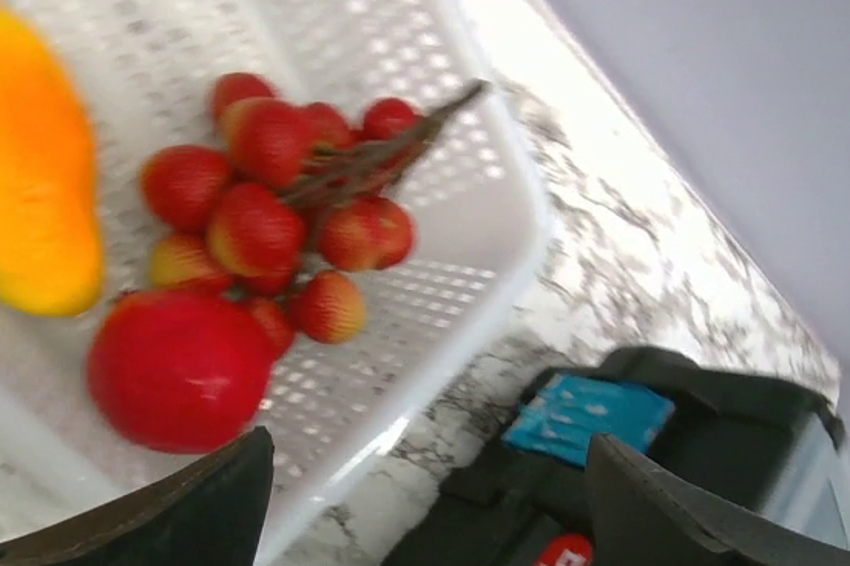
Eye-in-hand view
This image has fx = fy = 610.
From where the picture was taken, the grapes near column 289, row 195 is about 276 mm away.
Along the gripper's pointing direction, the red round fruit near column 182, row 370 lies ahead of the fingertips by 75 mm.
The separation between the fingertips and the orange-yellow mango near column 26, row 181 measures 190 mm.
